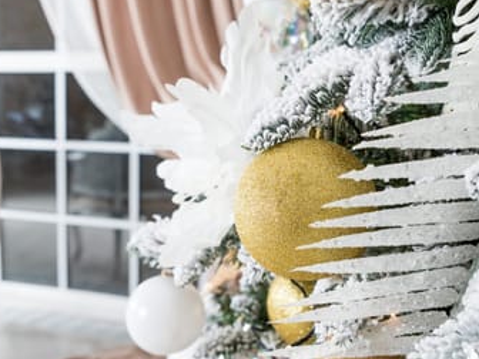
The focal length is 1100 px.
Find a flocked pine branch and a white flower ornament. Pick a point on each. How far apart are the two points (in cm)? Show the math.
Flocked pine branch: pixel (332, 91), depth ≈ 100.9 cm
White flower ornament: pixel (210, 138), depth ≈ 106.3 cm
Gap across the image ≈ 12.3 cm
Depth gap = 106.3 − 100.9 = 5.4 cm
Total distance = √(gap across the image² + depth gap²) = √(12.3² + 5.4²) = 13.4 cm
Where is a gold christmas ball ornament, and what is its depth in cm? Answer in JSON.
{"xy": [295, 204], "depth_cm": 98.4}
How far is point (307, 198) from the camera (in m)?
0.99
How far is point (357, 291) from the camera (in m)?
0.94
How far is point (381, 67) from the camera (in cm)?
98.7
